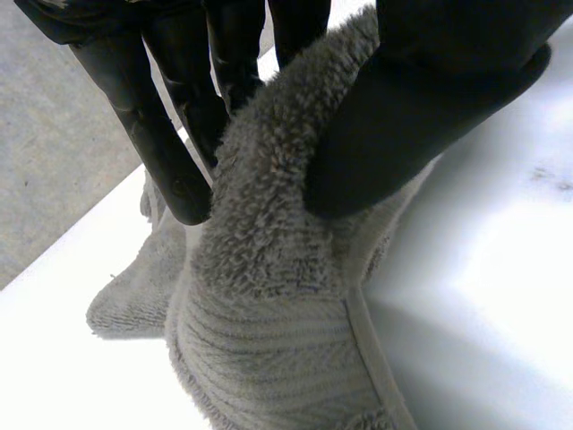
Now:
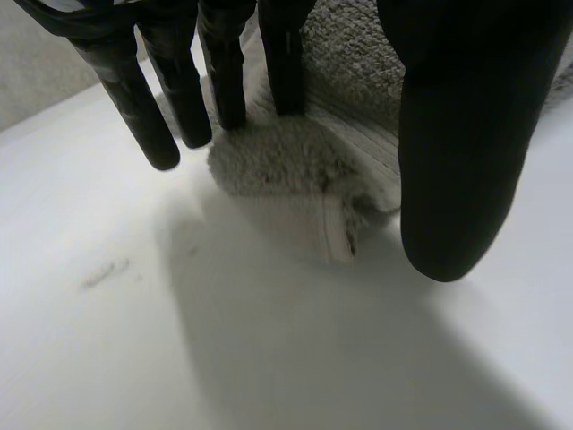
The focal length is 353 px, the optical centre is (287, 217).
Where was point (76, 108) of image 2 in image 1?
[5, 311]
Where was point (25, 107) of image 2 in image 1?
out of view
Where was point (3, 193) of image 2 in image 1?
out of view
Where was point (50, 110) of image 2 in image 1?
out of view
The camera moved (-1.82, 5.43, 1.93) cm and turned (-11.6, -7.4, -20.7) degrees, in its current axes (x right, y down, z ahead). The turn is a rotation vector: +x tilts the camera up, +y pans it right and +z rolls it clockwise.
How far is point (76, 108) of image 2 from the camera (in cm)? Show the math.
Match in image 1: (5, 311)
Lens distortion: small
With the camera's turn undone = (5, 311) rotated by (11.6, 7.4, 20.7) degrees = (72, 147)
Parallax in y = 147 - 108 = 39 px
Pixels from centre = 147 - 217 = -70 px
Depth = (focal length * move down - pixels from centre * move ahead) / parallax = (353 * 5.43 - (-70) * 1.93) / 39 = (1916.79 - (-135.1)) / 39 = 2051.89 / 39 = 52.6 cm
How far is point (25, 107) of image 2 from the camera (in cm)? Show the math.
Match in image 1: out of view, so can't triangulate
Depth by eye ~ 59.7 cm
